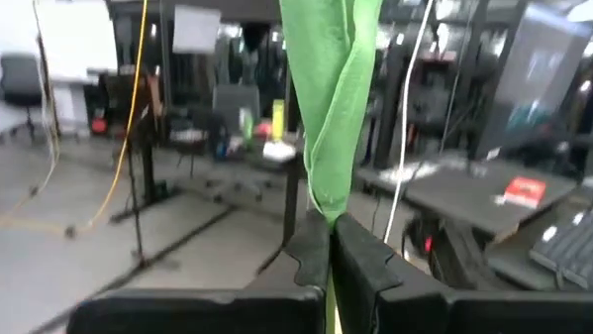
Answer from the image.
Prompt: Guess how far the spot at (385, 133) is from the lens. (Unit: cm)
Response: 101 centimetres or so.

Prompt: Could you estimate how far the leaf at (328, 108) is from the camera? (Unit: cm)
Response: Approximately 10 centimetres.

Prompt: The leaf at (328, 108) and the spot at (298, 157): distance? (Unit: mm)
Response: approx 1760 millimetres

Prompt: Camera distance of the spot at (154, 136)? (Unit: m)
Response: Approximately 2.04 metres.

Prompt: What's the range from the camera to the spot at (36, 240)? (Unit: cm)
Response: The depth is 211 centimetres.

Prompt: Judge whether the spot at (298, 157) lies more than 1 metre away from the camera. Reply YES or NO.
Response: YES

